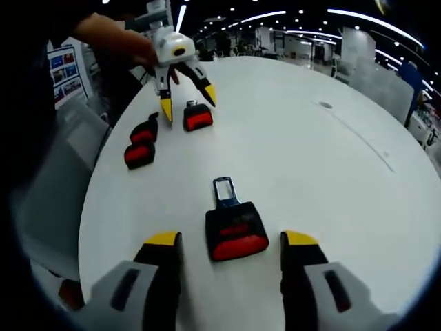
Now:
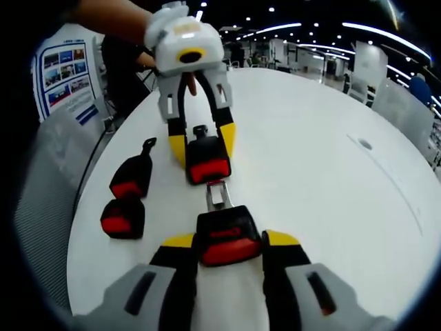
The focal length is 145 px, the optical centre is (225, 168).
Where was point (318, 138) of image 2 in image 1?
[279, 101]
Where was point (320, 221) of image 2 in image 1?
[271, 141]
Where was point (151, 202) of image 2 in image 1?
[159, 143]
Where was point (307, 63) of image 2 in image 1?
[295, 49]
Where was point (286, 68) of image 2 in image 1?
[273, 55]
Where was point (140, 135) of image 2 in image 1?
[144, 113]
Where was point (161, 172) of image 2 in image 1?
[165, 129]
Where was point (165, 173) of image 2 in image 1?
[167, 128]
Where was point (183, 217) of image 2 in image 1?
[181, 145]
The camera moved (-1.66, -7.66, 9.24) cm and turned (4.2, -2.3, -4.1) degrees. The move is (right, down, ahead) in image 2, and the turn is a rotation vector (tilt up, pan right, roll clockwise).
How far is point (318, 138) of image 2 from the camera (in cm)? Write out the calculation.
Match in image 1: (279, 101)
Lens distortion: too large to triangulate
Depth by eye: about 23.3 cm
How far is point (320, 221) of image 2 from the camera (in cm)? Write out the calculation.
Match in image 1: (271, 141)
Lens distortion: too large to triangulate
Depth by eye: about 12.2 cm
